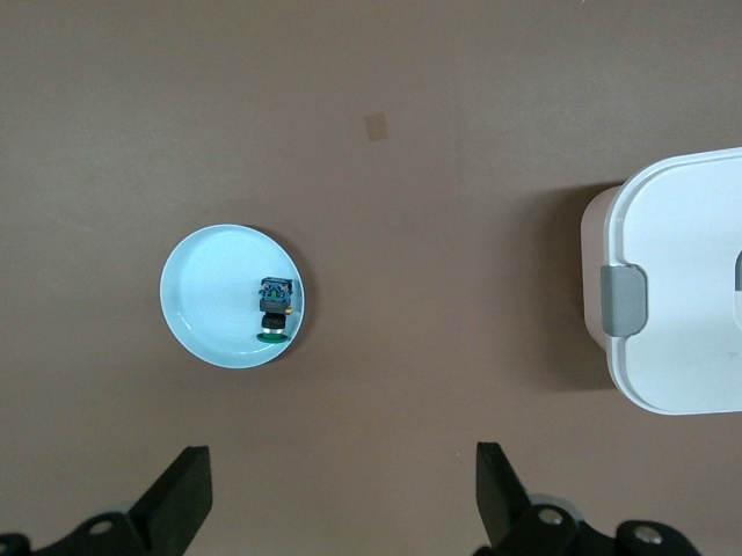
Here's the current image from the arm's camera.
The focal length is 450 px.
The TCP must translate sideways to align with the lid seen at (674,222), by 26.5 centimetres to the right.
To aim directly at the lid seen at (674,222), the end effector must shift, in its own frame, up.
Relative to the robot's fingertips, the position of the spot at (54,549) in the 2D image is lower.
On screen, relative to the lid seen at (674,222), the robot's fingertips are lower.
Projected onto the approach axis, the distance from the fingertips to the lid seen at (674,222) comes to 22.5 centimetres.
